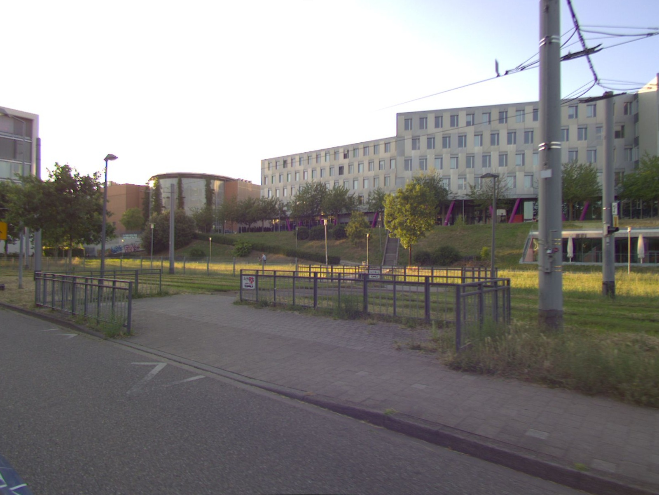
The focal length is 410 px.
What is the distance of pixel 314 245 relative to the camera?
7317 centimetres

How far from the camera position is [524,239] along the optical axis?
55.6 meters

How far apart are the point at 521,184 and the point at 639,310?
224 feet

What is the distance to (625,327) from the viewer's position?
7.43 metres

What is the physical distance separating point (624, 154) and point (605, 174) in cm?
406

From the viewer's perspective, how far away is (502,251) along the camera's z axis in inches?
2128

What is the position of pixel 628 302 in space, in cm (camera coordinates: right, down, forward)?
(900, 159, 1282)

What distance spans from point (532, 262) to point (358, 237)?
79.9 feet

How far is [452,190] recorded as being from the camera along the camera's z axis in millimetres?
74955

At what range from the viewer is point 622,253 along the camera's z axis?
2145 inches

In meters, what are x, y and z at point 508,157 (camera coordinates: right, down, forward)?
(31.07, -15.13, 73.00)

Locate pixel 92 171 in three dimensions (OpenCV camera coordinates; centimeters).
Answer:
(-888, -277, 1498)

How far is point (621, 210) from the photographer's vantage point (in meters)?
70.9

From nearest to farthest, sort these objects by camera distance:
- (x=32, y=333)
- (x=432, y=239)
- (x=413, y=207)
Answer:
(x=32, y=333), (x=413, y=207), (x=432, y=239)

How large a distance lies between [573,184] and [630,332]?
60.6 meters

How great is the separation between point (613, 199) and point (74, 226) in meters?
80.6

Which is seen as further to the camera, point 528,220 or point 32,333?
point 528,220

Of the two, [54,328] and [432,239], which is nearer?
[54,328]

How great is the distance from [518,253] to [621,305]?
44350 millimetres

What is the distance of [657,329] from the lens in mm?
7364

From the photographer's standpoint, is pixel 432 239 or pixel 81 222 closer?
pixel 81 222

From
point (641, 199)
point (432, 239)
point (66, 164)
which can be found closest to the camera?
point (66, 164)

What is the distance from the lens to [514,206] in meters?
73.0
